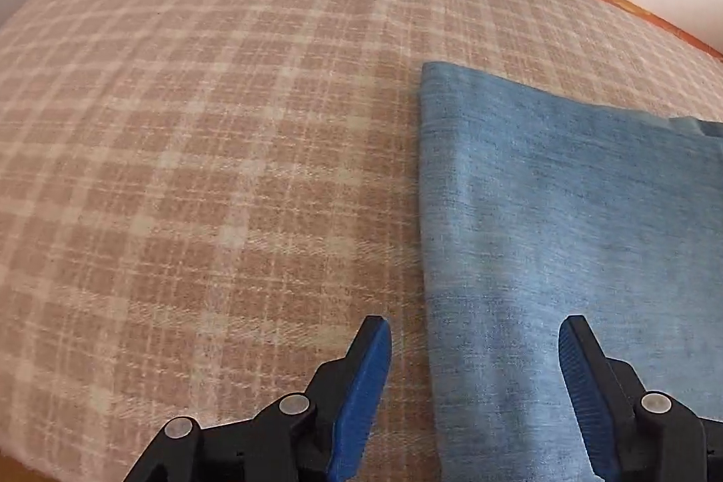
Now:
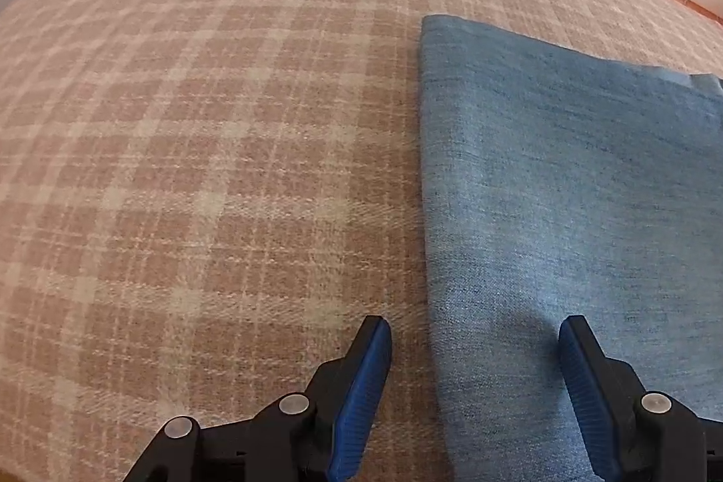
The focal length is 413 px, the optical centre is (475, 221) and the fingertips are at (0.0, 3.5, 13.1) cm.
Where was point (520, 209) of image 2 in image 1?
[506, 249]
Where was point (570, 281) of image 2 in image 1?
[551, 309]
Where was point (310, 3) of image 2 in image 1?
[319, 40]
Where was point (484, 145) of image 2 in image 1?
[475, 194]
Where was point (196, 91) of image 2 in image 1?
[214, 126]
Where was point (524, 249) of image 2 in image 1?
[510, 283]
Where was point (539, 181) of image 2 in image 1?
[522, 224]
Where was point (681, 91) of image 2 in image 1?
[661, 132]
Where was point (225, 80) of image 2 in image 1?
[241, 117]
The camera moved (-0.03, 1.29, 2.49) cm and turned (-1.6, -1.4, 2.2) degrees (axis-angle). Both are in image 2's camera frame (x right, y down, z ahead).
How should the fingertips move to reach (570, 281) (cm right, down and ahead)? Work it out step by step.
Match in image 1: (551, 309)
Lens distortion: too large to triangulate
Depth by eye ~ 14.1 cm
Right of the camera = (x - centre x) * depth / focal length = (570 - 475) * 14.1 / 413 = 3.2 cm
Down from the camera = (y - centre y) * depth / focal length = (281 - 221) * 14.1 / 413 = 2.0 cm
Offset = (right, down, depth) - fingertips = (3.2, 2.0, 14.1) - (0.0, 3.5, 13.1) = (3.2, -1.5, 1.0) cm
Would closing now pinch that exact spot? maybe
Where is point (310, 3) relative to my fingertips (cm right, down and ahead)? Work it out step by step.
Match in image 1: (319, 40)
Lens distortion: too large to triangulate
Depth by eye ~ 21.8 cm
Right of the camera ~ -10.4 cm
Down from the camera ~ -13.7 cm
Offset = (right, down, depth) - fingertips = (-10.4, -13.7, 21.8) - (0.0, 3.5, 13.1) = (-10.4, -17.2, 8.7) cm
Would closing now pinch that exact spot? no
